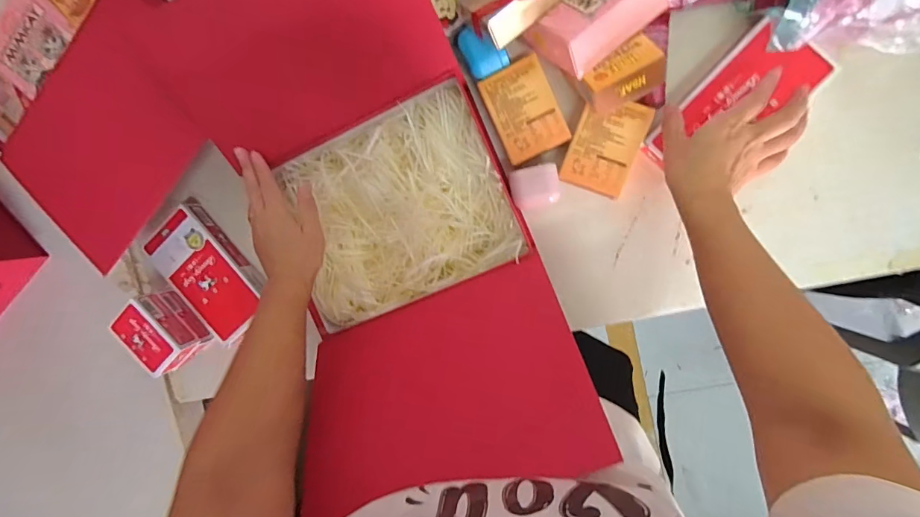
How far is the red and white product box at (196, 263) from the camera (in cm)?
55.8
